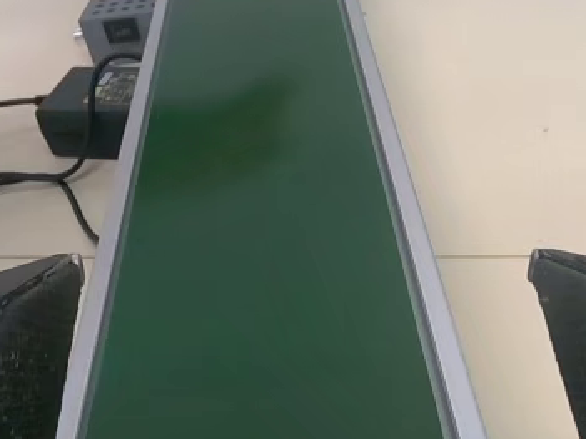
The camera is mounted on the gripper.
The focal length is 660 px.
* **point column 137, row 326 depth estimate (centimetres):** 17.8
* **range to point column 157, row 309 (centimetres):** 18.2
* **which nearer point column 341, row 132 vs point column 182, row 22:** point column 341, row 132
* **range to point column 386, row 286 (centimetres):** 17.8
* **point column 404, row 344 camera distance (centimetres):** 16.3
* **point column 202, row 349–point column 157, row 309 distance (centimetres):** 2.0
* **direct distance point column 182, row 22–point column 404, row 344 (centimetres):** 21.7
